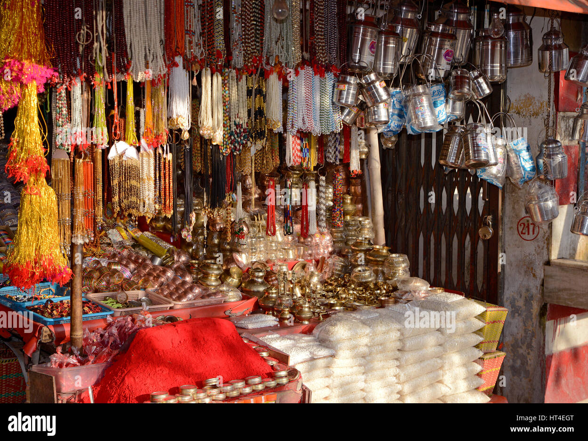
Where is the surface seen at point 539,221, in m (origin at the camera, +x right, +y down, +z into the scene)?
(1.85, 0.01, 4.23)

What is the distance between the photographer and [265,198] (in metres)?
5.26

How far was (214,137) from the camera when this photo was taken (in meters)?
3.90

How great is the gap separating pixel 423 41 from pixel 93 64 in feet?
8.30

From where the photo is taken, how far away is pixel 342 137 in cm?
483

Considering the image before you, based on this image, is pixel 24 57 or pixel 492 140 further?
pixel 492 140

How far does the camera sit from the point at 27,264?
8.44ft

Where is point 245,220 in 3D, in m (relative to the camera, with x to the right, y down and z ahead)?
(-0.42, 0.00, 4.92)

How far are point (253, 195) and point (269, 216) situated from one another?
0.79 ft

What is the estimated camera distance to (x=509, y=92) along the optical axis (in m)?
4.63

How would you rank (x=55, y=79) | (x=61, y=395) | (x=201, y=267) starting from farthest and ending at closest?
(x=201, y=267) > (x=55, y=79) > (x=61, y=395)

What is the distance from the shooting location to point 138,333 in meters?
2.61

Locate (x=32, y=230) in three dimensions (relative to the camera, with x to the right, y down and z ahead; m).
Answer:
(-1.21, 0.05, 2.58)

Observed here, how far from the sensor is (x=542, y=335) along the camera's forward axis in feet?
14.6

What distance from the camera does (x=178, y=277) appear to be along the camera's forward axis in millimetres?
4304

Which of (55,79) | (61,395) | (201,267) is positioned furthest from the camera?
(201,267)

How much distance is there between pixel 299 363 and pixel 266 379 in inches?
21.6

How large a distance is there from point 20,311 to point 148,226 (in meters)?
1.79

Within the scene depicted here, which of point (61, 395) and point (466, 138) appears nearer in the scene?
point (61, 395)

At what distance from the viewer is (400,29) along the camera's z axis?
4225mm

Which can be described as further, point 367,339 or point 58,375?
point 367,339

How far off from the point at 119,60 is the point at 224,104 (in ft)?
2.88

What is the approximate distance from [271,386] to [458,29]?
121 inches
